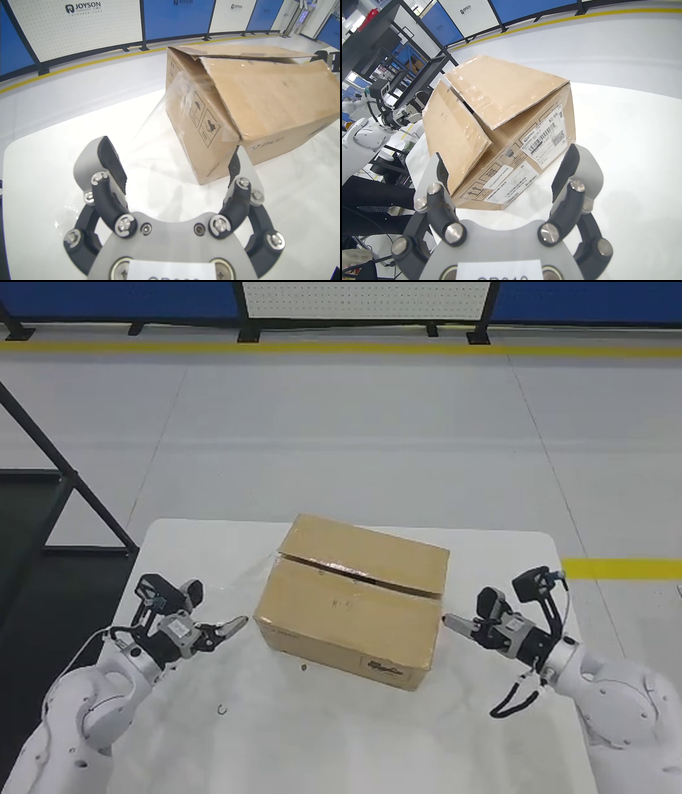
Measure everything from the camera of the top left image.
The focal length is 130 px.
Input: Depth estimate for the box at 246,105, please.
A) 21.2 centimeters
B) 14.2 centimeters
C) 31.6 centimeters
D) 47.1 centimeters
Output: B) 14.2 centimeters
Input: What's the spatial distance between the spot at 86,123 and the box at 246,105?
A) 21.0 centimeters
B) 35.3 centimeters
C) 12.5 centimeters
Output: B) 35.3 centimeters
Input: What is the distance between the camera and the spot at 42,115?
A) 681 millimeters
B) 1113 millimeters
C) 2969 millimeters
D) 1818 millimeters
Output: B) 1113 millimeters
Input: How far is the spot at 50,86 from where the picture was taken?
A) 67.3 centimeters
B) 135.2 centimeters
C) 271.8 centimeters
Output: B) 135.2 centimeters
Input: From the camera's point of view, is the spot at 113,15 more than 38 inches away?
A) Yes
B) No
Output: A) Yes
